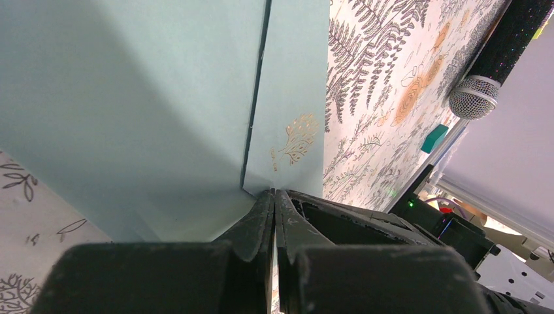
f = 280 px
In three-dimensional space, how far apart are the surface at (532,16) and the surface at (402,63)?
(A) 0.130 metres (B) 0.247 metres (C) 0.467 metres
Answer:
B
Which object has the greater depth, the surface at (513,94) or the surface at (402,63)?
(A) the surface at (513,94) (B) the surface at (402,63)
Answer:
A
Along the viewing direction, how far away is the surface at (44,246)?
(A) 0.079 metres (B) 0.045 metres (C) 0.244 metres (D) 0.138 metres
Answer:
A
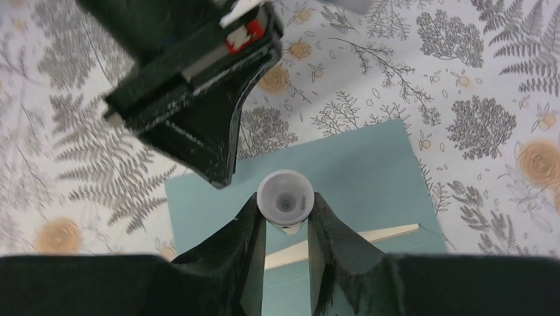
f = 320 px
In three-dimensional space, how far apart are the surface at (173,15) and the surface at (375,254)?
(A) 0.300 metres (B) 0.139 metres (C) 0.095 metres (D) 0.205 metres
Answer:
B
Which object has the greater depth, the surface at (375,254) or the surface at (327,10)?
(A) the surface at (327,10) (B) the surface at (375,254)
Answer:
A
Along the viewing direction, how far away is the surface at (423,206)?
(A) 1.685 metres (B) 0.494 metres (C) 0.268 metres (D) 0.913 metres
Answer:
C
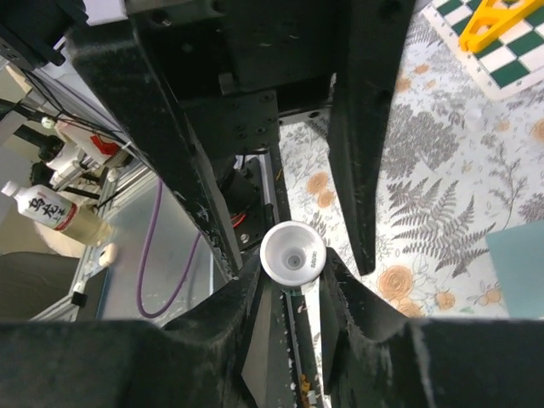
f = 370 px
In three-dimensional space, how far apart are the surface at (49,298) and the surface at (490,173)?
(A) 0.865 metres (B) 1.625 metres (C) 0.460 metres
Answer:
B
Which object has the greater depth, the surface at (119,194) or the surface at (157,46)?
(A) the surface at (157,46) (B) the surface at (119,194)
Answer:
B
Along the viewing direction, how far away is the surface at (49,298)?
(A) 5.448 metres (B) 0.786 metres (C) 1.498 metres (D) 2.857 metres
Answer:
C
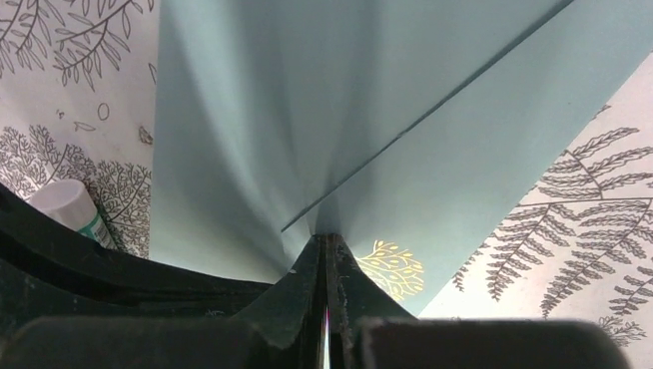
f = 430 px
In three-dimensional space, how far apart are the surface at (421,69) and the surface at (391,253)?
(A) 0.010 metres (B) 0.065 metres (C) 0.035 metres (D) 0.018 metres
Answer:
B
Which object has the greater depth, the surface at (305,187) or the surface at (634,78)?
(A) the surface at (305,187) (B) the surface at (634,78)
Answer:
A
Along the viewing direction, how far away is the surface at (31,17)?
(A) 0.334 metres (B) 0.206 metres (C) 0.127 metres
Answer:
C
